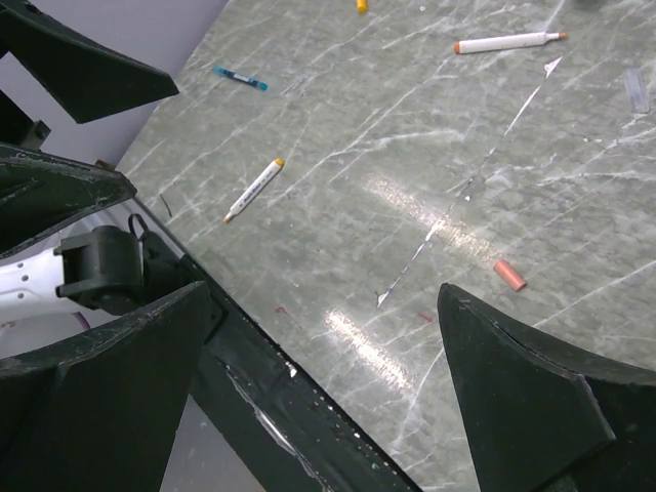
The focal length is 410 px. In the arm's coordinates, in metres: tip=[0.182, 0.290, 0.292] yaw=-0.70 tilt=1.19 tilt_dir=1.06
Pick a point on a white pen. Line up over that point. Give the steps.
White pen: pixel (272, 169)
Going straight down, the gripper lands at: (454, 334)
Gap right in the picture ≈ -0.212 m
Gap up in the picture ≈ 0.213 m
Picture right, in the arm's axes = (cos(yaw), sin(yaw)) = (cos(-0.70), sin(-0.70)) = (0.765, -0.644)
Picture up, in the arm's axes = (-sin(yaw), cos(yaw)) = (0.644, 0.765)
Move = gap right × picture right + gap up × picture up = -0.212 × (0.765, -0.644) + 0.213 × (0.644, 0.765) = (-0.025, 0.299) m
Goal = tip + move = (0.182, 0.290) + (-0.025, 0.299) = (0.157, 0.589) m
Length of the move = √((-0.025)² + 0.299²) = 0.300 m
Lined up before moving (within 0.02 m)? 0.300 ≥ 0.02, so no
